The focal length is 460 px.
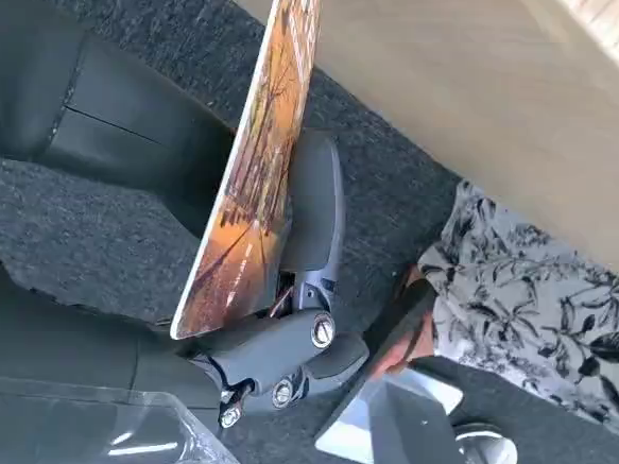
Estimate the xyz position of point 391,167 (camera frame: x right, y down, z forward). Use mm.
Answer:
(156, -125, 905)

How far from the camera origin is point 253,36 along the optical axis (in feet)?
2.679

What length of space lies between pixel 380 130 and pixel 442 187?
19.0 centimetres

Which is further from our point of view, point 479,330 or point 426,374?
point 426,374

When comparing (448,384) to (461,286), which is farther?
(448,384)

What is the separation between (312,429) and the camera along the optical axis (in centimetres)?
113.0

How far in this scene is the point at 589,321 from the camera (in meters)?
0.676

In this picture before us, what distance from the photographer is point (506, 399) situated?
122.6 cm

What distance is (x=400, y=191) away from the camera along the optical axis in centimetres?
93.2

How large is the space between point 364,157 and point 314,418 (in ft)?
2.122

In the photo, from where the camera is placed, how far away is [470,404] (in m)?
1.199

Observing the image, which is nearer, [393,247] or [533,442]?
[393,247]

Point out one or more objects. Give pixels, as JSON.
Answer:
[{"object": "orange card", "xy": [253, 176]}]

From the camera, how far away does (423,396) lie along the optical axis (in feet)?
3.662

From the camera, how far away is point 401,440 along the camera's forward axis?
0.951 metres

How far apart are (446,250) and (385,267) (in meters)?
0.140

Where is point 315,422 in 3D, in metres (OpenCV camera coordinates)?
(0.014, 0.465, 1.124)

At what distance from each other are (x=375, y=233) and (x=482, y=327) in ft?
0.905
